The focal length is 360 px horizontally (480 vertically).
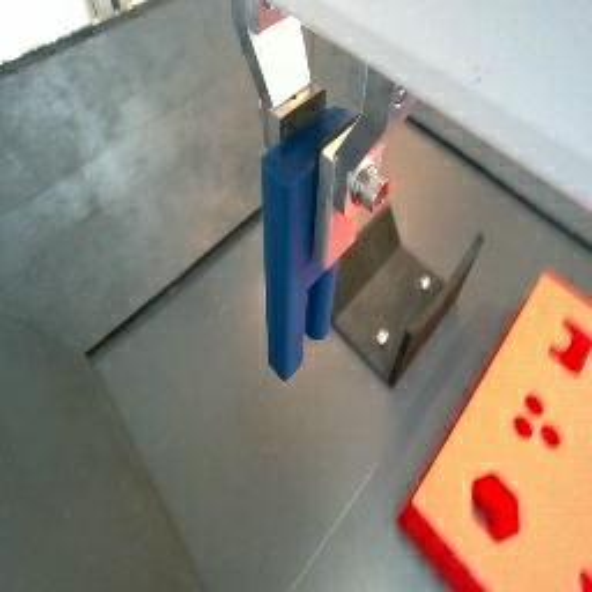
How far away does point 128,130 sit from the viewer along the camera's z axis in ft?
1.24

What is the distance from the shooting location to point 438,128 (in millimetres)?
529

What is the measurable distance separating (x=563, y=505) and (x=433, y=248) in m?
0.24

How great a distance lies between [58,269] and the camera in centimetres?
34.8

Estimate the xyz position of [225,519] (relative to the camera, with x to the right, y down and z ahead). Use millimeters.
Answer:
(-53, 138, 300)

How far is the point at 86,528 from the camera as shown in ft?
0.81

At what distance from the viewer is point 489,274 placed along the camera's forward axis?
0.42 m

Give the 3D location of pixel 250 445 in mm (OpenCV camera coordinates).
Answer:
(-34, 100, 327)

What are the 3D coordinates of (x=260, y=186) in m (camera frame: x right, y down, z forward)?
(-0.036, -0.105, 0.451)

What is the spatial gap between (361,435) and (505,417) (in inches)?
4.62

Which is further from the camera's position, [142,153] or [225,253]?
[225,253]

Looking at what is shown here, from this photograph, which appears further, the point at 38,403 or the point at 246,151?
the point at 246,151

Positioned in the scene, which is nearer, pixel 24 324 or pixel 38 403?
pixel 38 403

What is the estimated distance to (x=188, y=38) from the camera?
0.40 meters

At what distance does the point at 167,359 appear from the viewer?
0.37 meters

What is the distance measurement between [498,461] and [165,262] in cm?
34.2

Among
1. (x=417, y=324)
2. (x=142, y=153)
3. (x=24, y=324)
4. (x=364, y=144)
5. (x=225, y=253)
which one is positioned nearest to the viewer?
(x=364, y=144)

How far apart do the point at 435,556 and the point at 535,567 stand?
0.06 meters

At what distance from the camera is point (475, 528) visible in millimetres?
249

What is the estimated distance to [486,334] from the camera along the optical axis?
0.38 m

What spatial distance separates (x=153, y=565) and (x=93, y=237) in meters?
0.24

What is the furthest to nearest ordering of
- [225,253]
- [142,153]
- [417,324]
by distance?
1. [225,253]
2. [142,153]
3. [417,324]

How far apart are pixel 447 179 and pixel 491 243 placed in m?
0.10
